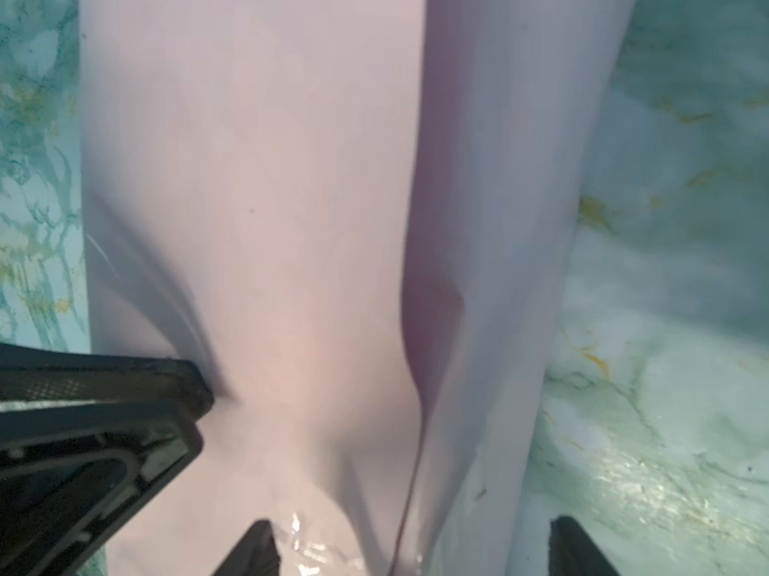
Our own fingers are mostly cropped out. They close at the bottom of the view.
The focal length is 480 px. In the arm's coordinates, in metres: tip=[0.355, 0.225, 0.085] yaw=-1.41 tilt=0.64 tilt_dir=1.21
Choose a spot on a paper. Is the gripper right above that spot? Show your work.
Paper: at (355, 25)
Going straight down, the gripper lands at: (407, 544)
Error right in the image ≈ 0.006 m (as if seen from straight overhead; perspective puts the point's pixel left of the landing spot)
Error up in the image ≈ 0.084 m
Image right, in the arm's axes = (cos(yaw), sin(yaw)) = (cos(-1.41), sin(-1.41)) = (0.160, -0.987)
Image up, in the arm's axes = (-sin(yaw), cos(yaw)) = (0.987, 0.160)
Move = error right × image right + error up × image up = 0.006 × (0.160, -0.987) + 0.084 × (0.987, 0.160) = (0.084, 0.008) m
Target = tip + move = (0.355, 0.225) + (0.084, 0.008) = (0.439, 0.233) m
Distance to move = √(0.084² + 0.008²) = 0.084 m
Lined up (within 0.02 m)? 0.084 ≥ 0.02, so no
